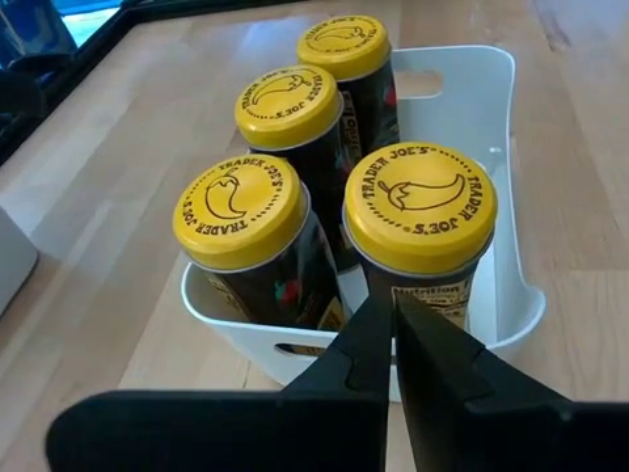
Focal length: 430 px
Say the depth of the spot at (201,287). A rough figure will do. 18 cm
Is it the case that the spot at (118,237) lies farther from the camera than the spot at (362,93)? Yes
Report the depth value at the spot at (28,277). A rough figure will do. 32 cm
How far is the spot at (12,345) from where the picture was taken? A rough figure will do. 28 cm
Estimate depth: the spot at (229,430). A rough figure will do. 4 cm
